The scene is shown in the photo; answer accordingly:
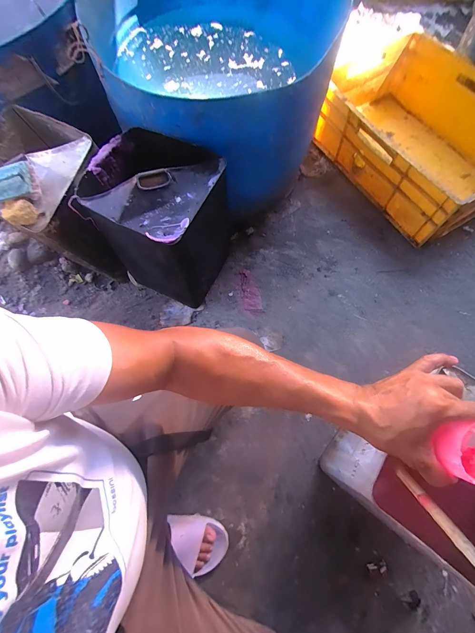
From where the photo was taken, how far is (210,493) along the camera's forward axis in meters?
0.708

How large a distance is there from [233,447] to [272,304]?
0.407 metres

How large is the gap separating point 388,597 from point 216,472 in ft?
1.431

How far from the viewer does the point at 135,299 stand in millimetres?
913

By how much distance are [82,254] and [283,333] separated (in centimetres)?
56.3

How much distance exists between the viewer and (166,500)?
719mm

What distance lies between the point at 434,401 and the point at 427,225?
71.3 cm

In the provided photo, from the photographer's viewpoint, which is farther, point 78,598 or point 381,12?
point 381,12

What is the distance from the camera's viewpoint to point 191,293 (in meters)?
0.798

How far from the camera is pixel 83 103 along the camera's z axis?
0.721 meters

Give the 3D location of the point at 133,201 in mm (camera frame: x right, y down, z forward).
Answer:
(-198, -221, 562)

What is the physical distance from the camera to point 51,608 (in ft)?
0.745

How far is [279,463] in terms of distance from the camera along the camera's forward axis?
71.8 cm

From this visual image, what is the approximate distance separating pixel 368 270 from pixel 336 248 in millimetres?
117

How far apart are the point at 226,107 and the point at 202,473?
2.658 ft

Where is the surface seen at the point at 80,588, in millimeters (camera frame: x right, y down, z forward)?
(-136, 237, 255)

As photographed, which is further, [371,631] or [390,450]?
[371,631]

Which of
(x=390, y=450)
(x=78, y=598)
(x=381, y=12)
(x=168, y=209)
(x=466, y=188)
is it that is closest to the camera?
(x=78, y=598)

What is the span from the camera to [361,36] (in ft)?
4.002

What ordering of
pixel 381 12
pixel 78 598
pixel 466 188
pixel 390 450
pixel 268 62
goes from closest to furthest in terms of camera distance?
pixel 78 598
pixel 390 450
pixel 268 62
pixel 466 188
pixel 381 12

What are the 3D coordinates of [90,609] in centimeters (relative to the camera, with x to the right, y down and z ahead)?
(-12.5, 24.8, 24.8)

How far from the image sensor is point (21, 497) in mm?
211

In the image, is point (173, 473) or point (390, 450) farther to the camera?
point (173, 473)
